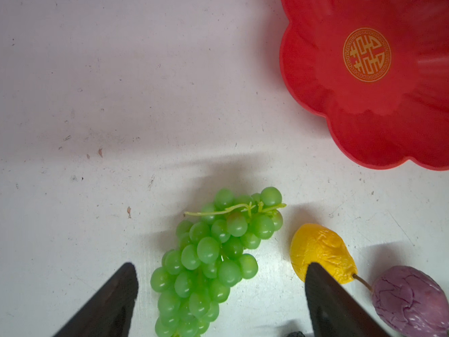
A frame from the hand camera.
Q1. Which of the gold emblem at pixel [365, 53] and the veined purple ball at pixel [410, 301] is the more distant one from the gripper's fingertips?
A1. the gold emblem

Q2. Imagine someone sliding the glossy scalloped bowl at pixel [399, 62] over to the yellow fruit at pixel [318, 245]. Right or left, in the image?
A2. left

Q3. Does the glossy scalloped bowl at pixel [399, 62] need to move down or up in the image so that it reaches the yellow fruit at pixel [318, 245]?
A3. down

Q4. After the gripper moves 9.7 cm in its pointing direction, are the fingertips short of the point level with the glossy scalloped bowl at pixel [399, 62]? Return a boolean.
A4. true

